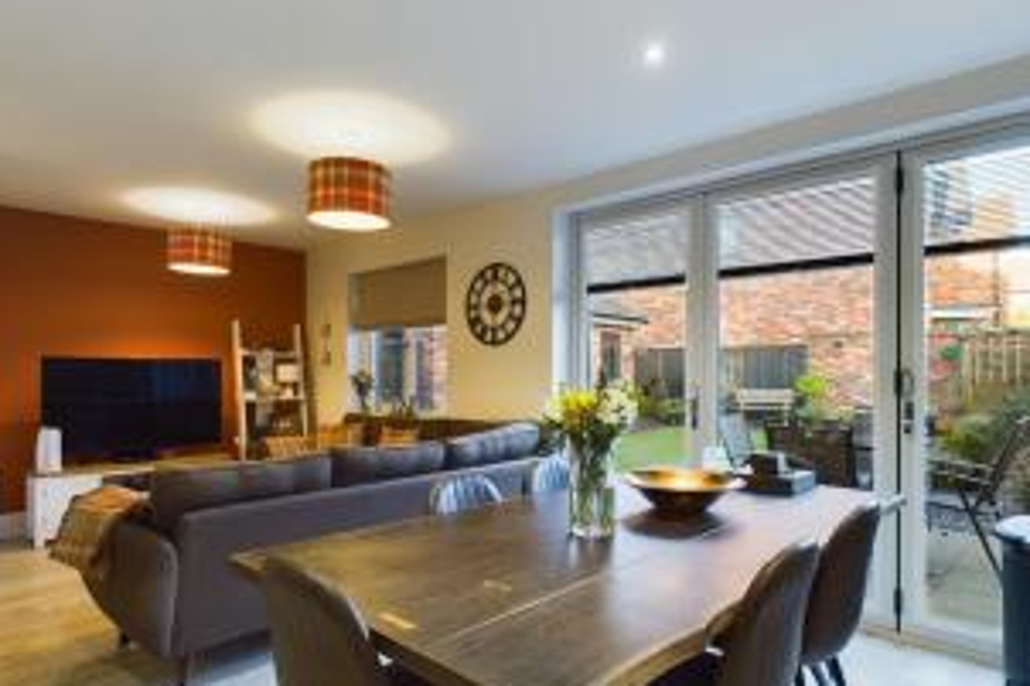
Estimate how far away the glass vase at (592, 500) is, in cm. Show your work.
Edge pixels: (590, 449), (589, 539)
Real size ≈ 26.7 cm
Size in pixels = sqrt((590 - 589)^2 + (539 - 449)^2) = 90 px
Focal length ≈ 650 px
Distance = focal length * real size / size in pixels = 650 * 26.7 / 90 = 192.8 cm
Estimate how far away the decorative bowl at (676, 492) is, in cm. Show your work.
Edge pixels: (626, 481), (740, 481)
Real size ≈ 38.1 cm
Size in pixels = 740 - 626 = 114 px
Distance = focal length * real size / size in pixels = 650 * 38.1 / 114 = 217.2 cm
